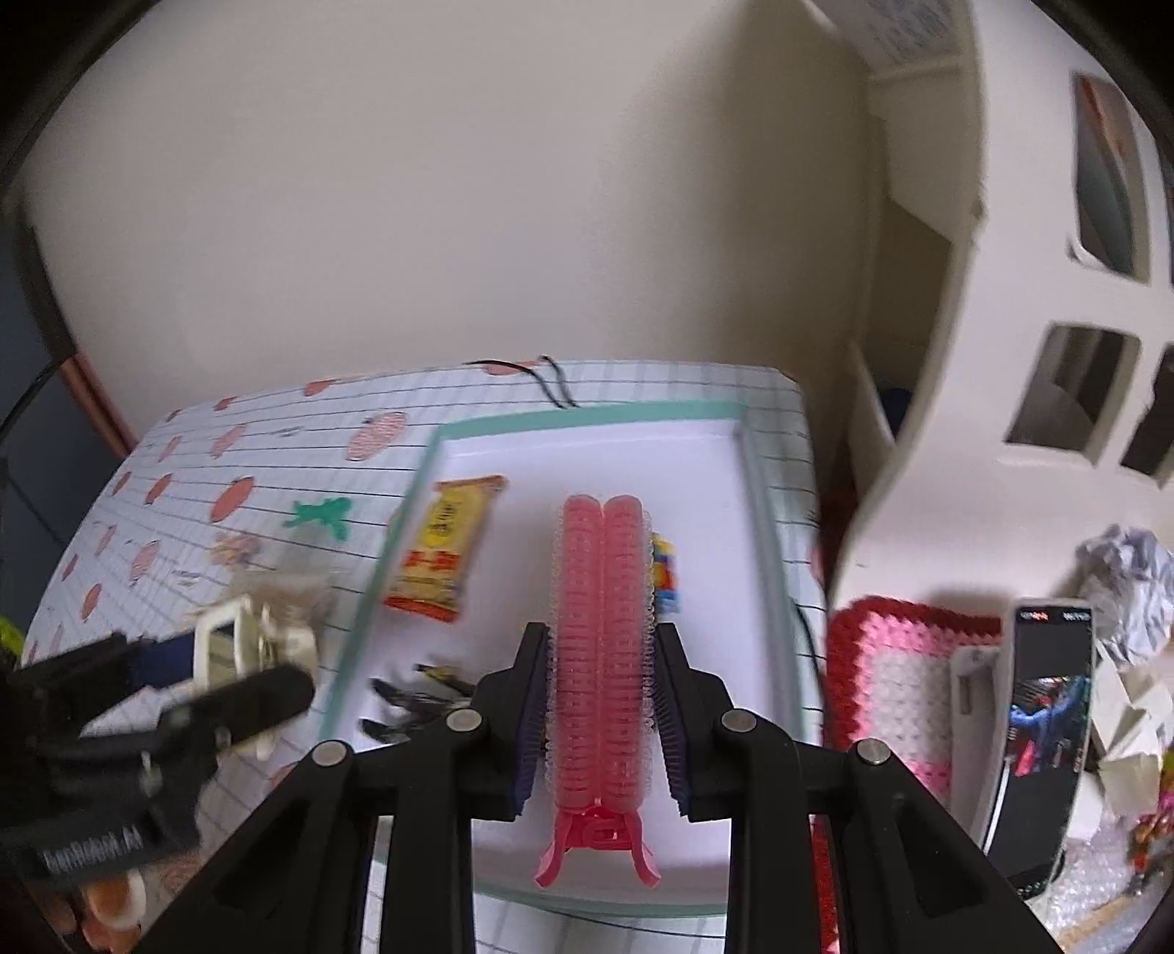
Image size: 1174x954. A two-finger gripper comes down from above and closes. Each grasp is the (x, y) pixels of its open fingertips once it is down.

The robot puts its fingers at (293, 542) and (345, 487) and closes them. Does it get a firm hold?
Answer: Yes

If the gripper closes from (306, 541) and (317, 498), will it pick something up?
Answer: Yes

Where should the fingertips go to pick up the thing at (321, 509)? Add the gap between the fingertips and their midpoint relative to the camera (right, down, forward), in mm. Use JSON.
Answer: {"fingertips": [[317, 542], [326, 492]], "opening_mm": 58, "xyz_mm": [-227, -2, 325]}

